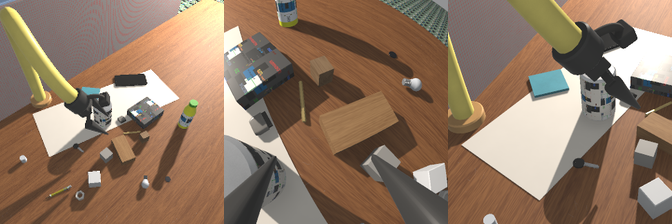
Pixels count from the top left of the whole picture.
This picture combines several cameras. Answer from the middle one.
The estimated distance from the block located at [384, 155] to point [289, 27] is 32.2 centimetres.
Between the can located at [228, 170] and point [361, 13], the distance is 44.3 centimetres.
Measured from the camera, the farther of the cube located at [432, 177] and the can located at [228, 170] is the cube.
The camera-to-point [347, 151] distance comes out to 20.9 centimetres.
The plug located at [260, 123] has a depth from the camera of 19.4 centimetres.
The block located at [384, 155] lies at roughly 17.9 centimetres from the camera.
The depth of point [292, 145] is 20.1 centimetres.
